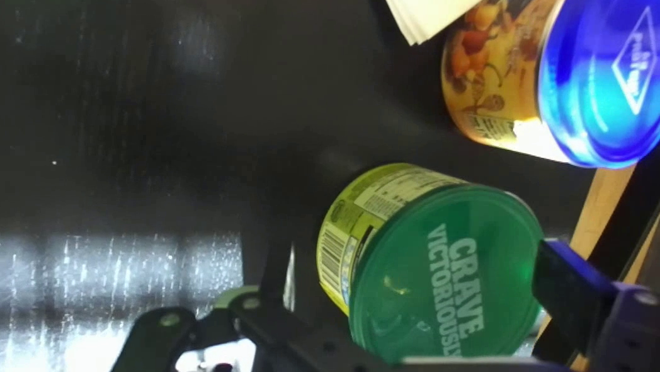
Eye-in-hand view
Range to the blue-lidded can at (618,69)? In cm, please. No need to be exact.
18

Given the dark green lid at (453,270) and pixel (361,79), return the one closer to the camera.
dark green lid at (453,270)

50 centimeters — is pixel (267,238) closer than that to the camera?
Yes

